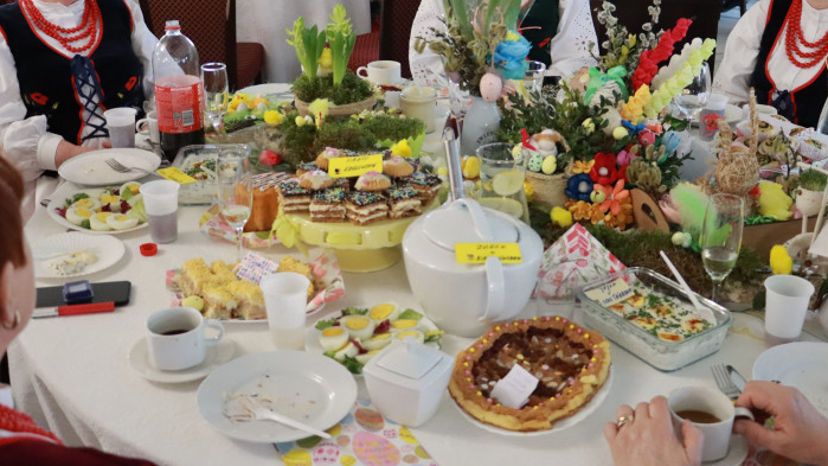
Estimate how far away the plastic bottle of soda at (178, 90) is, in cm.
207.4
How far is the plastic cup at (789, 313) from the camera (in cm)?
134.6
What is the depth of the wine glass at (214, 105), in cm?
219.5
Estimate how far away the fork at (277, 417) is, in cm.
116.3
